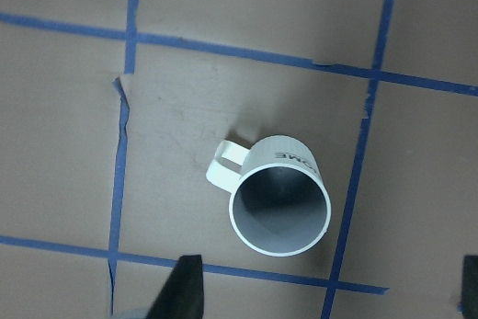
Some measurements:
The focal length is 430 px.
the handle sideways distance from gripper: left 80 mm
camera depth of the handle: 384 mm
